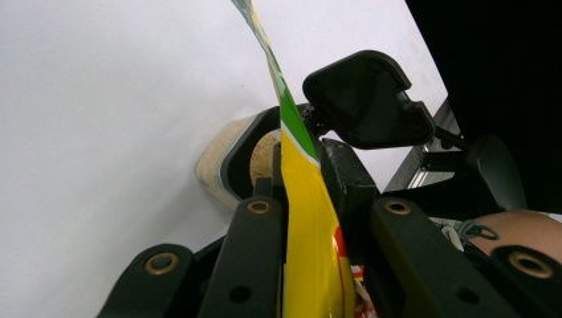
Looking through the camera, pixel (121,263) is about 22.4 centimeters away.
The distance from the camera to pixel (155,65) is 23.8 centimeters.
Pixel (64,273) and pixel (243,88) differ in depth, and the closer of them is pixel (64,273).
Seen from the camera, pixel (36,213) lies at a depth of 19.8 centimeters.
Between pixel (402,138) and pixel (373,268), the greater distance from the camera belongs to pixel (402,138).
